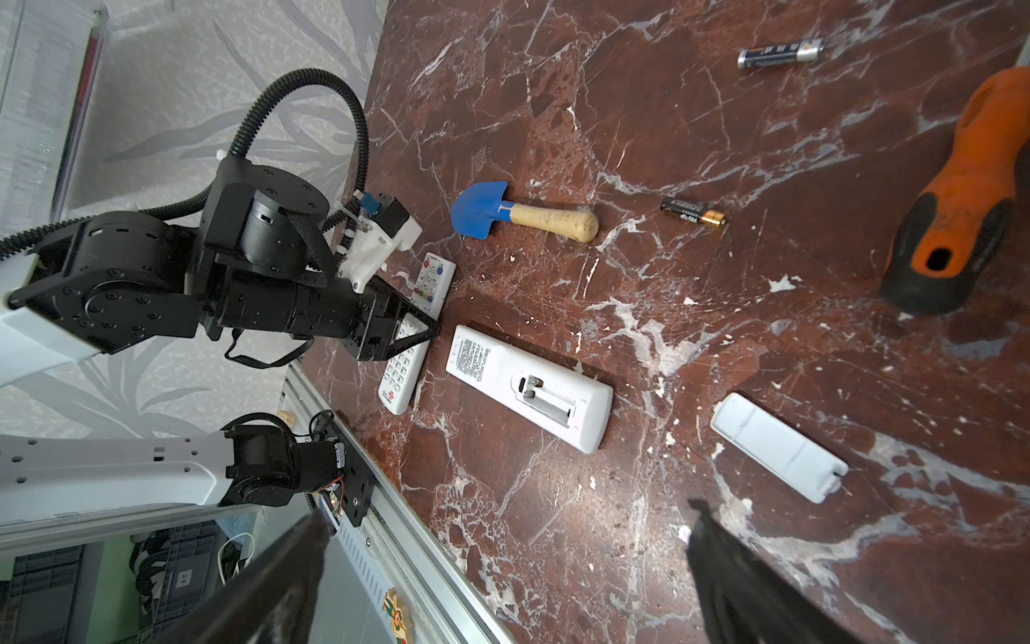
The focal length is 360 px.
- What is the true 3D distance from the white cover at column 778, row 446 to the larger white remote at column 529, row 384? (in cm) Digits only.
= 16.9
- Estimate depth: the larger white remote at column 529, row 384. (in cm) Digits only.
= 30.7
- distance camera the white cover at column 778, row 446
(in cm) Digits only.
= 20.2
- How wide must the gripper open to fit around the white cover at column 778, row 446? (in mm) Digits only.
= 26
